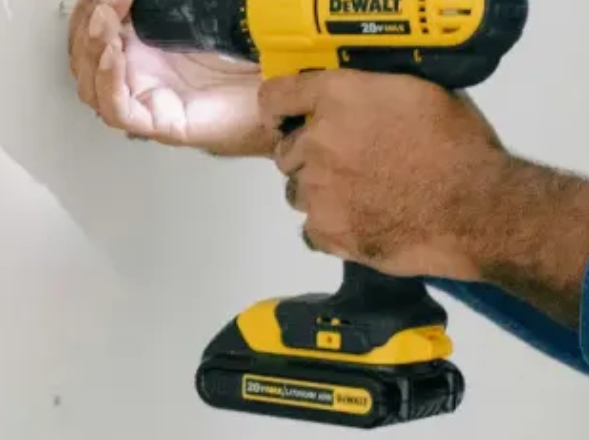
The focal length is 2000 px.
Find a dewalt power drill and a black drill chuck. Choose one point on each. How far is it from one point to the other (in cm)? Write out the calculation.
Dewalt power drill: at (365, 31), depth ≈ 93.5 cm
Black drill chuck: at (197, 6), depth ≈ 99.3 cm
Difference across the image ≈ 8.1 cm
Depth difference = 99.3 - 93.5 = 5.8 cm
Distance = √(difference across the image² + depth difference²) = √(8.1² + 5.8²) = 10.0 cm
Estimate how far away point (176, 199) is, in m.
1.150
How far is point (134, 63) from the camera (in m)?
1.060
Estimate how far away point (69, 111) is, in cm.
106.6
